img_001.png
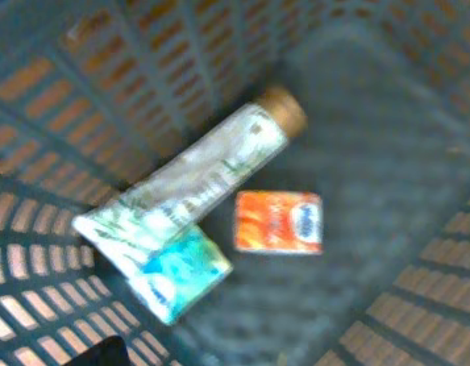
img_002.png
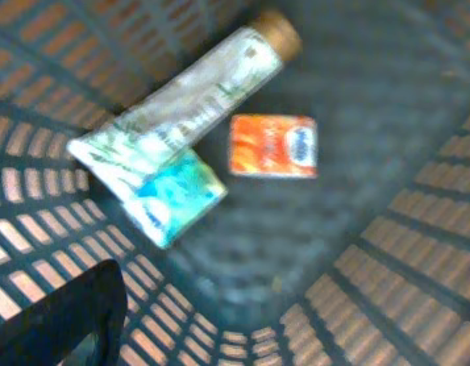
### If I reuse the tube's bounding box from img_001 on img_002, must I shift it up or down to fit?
up

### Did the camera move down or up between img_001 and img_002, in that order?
down

